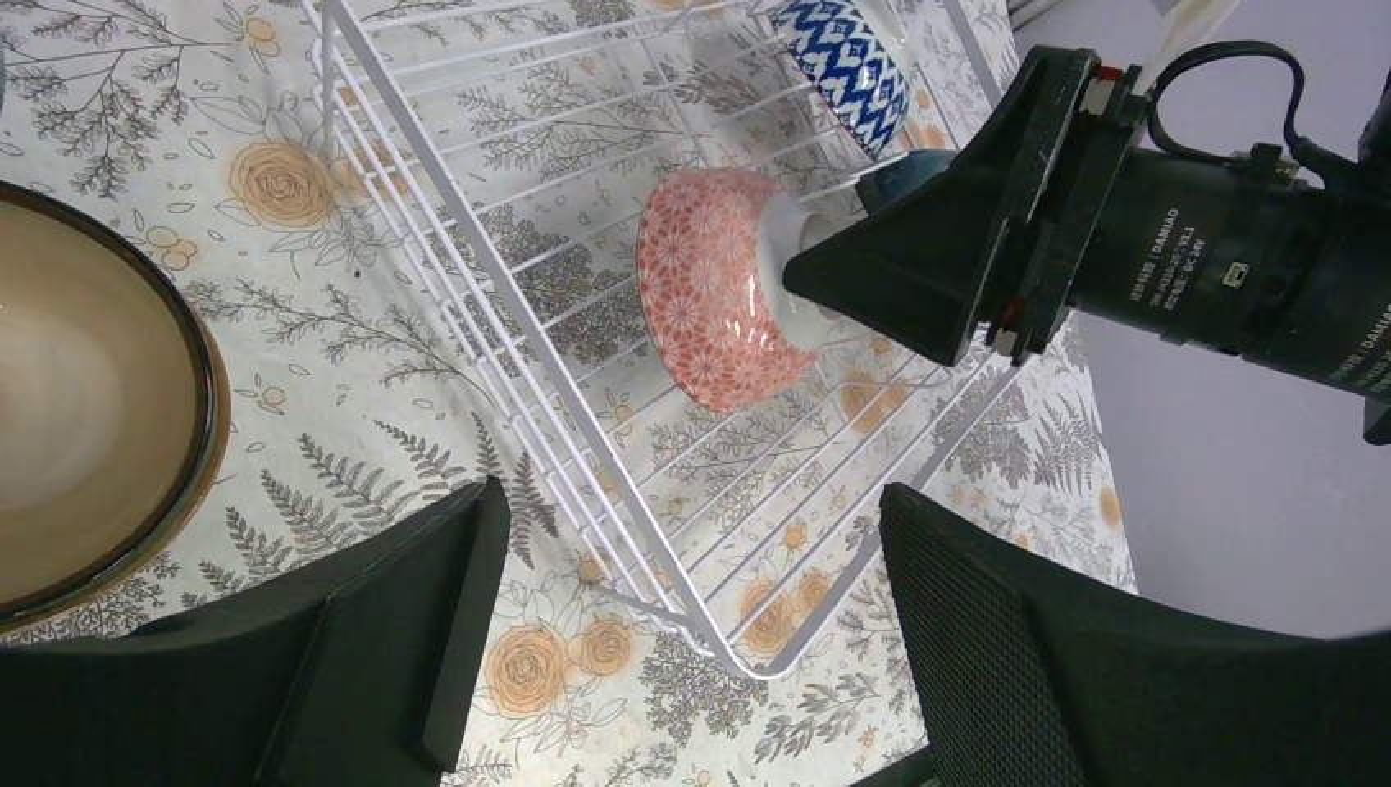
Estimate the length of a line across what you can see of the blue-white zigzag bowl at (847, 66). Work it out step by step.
True span ≈ 4.7 cm
Opposite edges: (815, 91), (882, 44)
Span in pixels = sqrt((882 - 815)^2 + (91 - 44)^2) = 82 px
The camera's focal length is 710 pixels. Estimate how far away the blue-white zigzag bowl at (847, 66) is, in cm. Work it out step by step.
Depth = focal length * true span / span in pixels = 710 * 4.7 / 82 = 40.7 cm
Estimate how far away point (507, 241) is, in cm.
35.7
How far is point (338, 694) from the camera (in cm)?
8.0
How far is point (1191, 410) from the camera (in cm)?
72.0
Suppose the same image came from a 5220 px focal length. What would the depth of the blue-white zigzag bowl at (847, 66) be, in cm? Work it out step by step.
Depth = focal length * true span / span in pixels = 5220 * 4.7 / 82 = 299.2 cm
